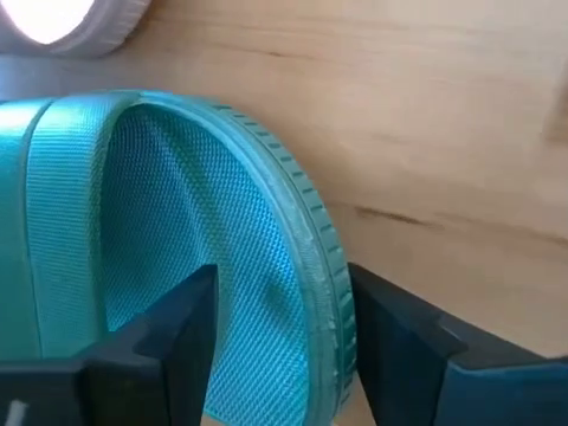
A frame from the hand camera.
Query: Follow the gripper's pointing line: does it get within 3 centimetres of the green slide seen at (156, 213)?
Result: No
